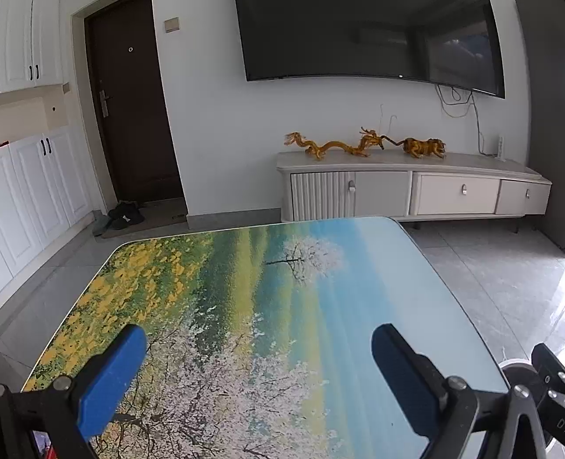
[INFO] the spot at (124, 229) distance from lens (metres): 1.766
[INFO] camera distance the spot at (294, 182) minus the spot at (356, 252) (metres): 0.766
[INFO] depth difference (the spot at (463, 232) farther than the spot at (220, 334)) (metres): 1.045
